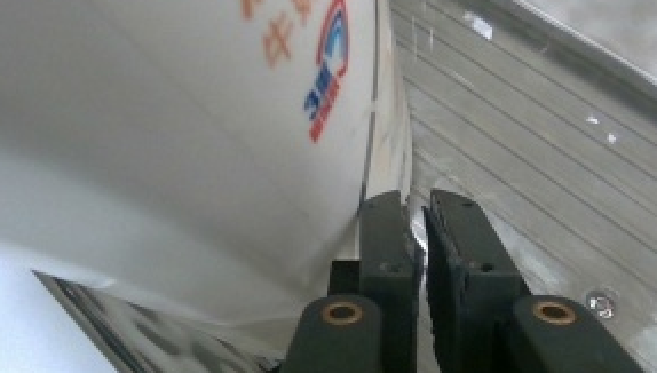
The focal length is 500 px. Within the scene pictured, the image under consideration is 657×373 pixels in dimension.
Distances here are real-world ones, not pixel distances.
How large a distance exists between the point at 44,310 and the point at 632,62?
20.9cm

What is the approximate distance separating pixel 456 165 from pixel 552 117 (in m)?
0.04

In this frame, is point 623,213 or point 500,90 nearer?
point 623,213

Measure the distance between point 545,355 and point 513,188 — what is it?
0.10m

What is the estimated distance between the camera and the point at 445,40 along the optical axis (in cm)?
17.6

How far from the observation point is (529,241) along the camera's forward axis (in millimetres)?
145

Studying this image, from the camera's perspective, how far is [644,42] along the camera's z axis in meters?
0.15

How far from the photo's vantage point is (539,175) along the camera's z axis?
15.2cm

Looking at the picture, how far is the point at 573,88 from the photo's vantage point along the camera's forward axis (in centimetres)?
16.0

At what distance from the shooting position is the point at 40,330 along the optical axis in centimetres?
16.5

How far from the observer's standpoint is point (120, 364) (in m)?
0.16

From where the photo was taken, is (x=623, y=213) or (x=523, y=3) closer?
(x=623, y=213)

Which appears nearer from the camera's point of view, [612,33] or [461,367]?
[461,367]

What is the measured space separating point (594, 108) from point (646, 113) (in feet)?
0.05

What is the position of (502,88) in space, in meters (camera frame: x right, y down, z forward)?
(0.059, -0.033, 0.165)

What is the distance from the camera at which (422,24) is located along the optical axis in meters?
0.18

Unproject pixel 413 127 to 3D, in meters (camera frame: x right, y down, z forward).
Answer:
(0.029, -0.020, 0.166)
